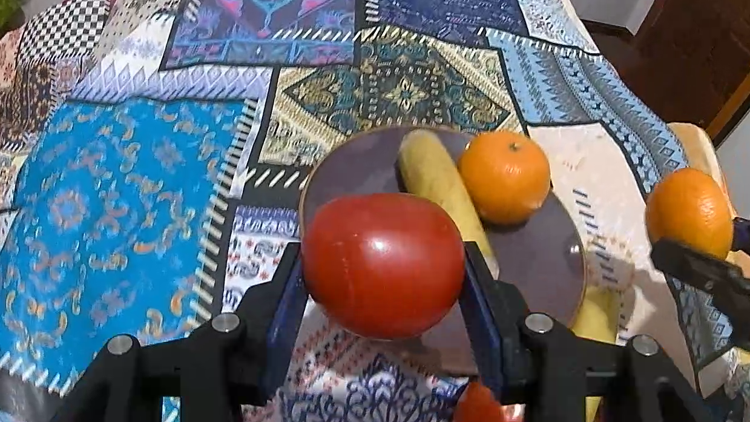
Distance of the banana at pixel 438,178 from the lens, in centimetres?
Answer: Looks like 22.8cm.
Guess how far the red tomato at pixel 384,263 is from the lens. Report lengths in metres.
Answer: Maybe 0.092m.
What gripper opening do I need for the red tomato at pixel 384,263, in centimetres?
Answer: Maybe 4.6cm.
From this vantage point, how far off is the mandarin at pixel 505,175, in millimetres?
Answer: Close to 229mm.
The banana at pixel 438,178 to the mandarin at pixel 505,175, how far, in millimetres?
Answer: Straight line: 44mm.
